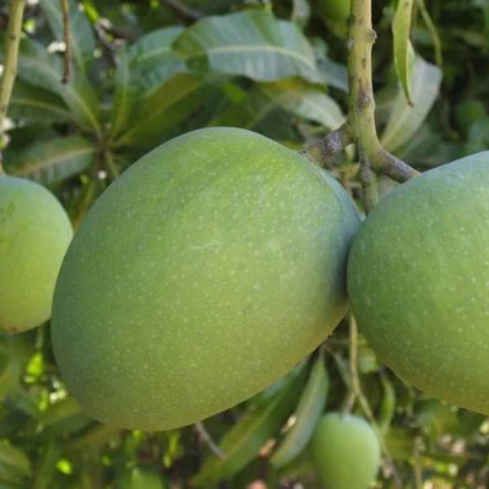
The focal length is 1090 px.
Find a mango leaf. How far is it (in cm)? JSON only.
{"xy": [249, 47], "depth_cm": 61.9}
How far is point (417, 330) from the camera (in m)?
0.404
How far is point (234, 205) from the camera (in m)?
0.415
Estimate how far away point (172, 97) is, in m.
0.642
